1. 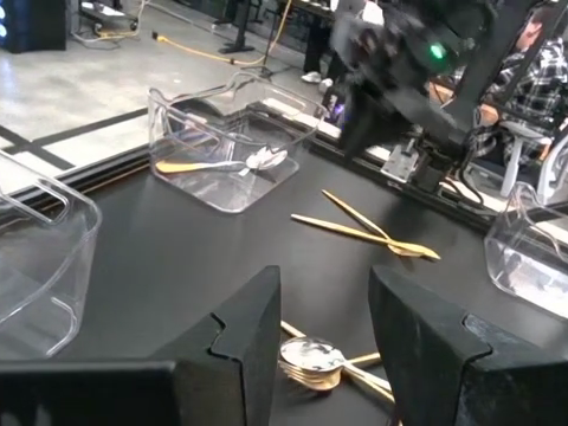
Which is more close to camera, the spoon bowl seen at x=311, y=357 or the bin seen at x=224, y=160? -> the spoon bowl
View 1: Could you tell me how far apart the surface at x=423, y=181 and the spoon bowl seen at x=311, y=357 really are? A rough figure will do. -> about 456 mm
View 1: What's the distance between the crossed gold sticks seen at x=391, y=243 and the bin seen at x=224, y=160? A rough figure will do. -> about 256 mm
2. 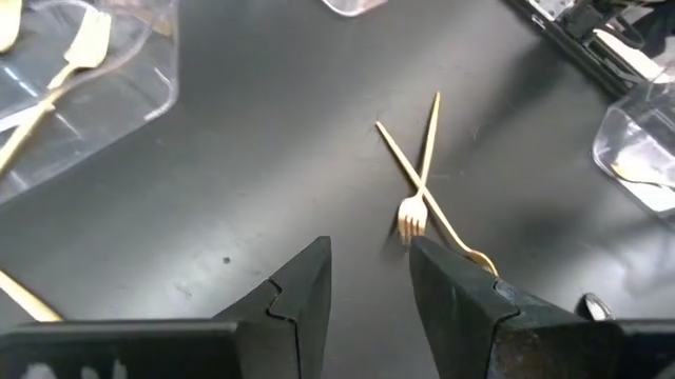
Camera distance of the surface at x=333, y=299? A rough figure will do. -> about 273 mm
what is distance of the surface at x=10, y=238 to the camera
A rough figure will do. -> about 225 mm
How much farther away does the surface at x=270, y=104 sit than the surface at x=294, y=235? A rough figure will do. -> about 46 mm
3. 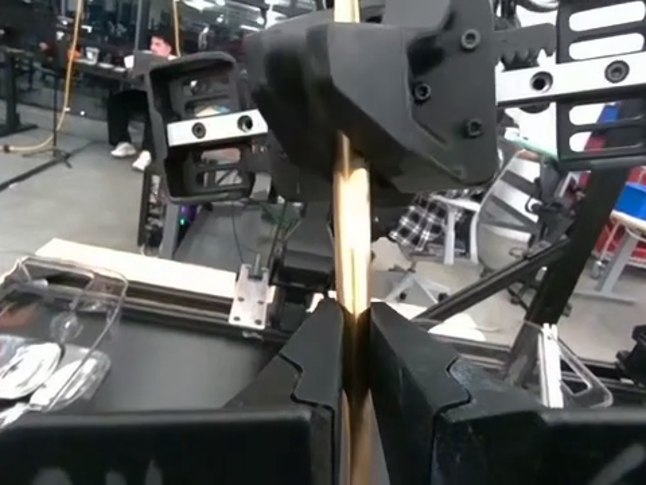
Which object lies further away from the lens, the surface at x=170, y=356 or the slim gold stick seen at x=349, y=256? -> the surface at x=170, y=356
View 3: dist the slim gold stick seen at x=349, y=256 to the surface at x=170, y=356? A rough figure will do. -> about 483 mm
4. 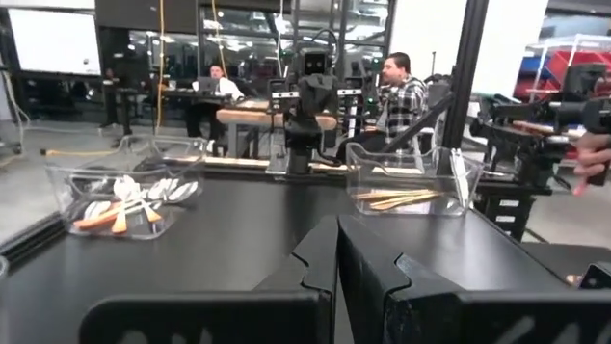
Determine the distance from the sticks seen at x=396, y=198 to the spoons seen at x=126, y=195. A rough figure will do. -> about 476 mm
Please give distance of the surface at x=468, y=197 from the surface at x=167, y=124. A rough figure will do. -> about 4498 mm
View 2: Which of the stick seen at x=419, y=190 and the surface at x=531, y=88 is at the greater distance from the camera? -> the surface at x=531, y=88
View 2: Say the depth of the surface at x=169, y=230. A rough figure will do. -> about 257 mm
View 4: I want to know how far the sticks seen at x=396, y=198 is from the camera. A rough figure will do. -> about 615 mm
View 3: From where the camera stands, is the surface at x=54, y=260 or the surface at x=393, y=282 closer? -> the surface at x=54, y=260
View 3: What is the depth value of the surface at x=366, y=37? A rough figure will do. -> about 85 mm
